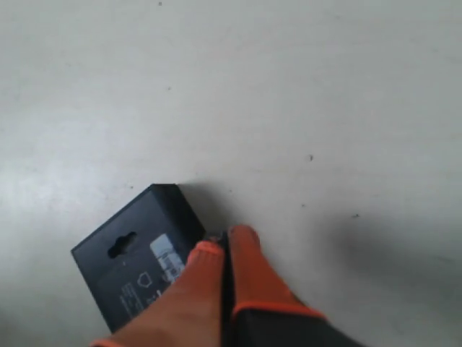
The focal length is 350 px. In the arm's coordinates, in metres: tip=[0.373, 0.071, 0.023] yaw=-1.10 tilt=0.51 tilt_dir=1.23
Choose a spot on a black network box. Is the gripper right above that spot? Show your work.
Black network box: at (135, 254)
Spot straight below the gripper: (260, 230)
Offset right in the picture ≈ -0.049 m
Offset up in the picture ≈ -0.010 m
Picture right, in the arm's axes = (cos(yaw), sin(yaw)) = (cos(-1.10), sin(-1.10)) = (0.454, -0.891)
Picture up, in the arm's axes = (-sin(yaw), cos(yaw)) = (0.891, 0.454)
Move = offset right × picture right + offset up × picture up = -0.049 × (0.454, -0.891) + (-0.010) × (0.891, 0.454) = (-0.031, 0.039) m
Goal = tip + move = (0.373, 0.071) + (-0.031, 0.039) = (0.342, 0.110) m
Distance to move = √((-0.031)² + 0.039²) = 0.050 m
Lined up (within 0.02 m)? 0.050 ≥ 0.02, so no
